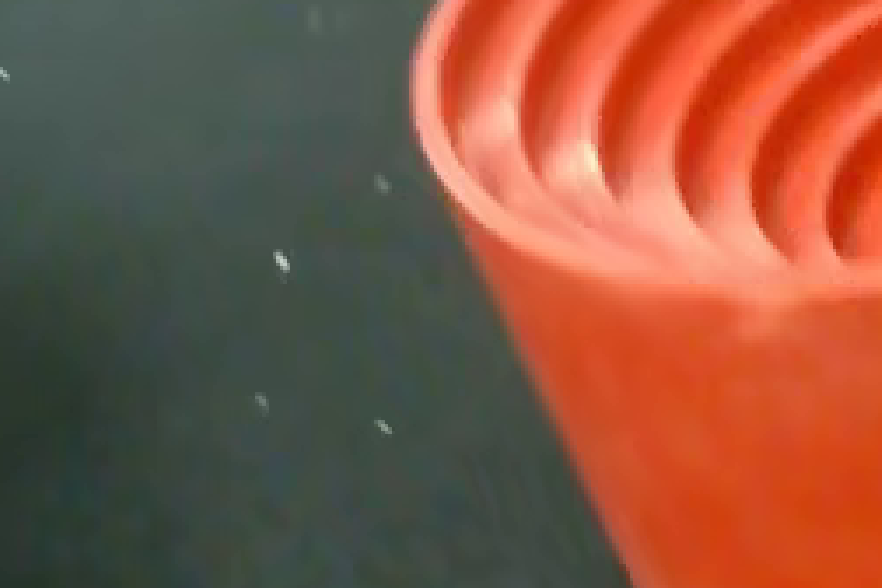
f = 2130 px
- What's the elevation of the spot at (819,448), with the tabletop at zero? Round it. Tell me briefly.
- Its height is 4 cm.
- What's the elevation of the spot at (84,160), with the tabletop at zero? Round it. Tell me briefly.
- Its height is 0 cm.
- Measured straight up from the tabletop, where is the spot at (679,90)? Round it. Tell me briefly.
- It's 4 cm up.
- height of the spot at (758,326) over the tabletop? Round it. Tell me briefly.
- It's 5 cm up.
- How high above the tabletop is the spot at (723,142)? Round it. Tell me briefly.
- Its height is 3 cm.
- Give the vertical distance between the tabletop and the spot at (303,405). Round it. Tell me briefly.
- It's 0 cm up.
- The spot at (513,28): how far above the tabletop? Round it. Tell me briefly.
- Its height is 4 cm.
